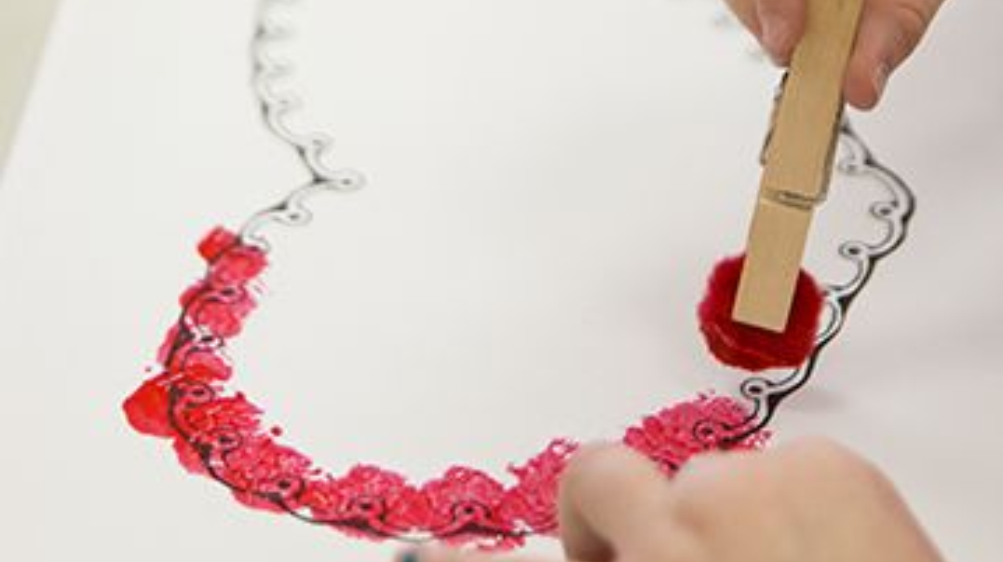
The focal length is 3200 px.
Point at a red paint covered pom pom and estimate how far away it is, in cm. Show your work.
Position in the image: (747, 334)
Endpoints: (699, 308), (814, 336)
Apparent size = √((814 − 699)² + (336 − 308)²) = 118 px
Physical size ≈ 2.4 cm
Depth = focal length × physical size / apparent size = 3200 × 2.4 / 118 = 65.1 cm
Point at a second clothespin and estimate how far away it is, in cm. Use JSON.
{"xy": [811, 104], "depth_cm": 63.4}
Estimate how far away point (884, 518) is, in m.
0.588
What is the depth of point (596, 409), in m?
0.641
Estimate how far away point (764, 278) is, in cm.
64.3
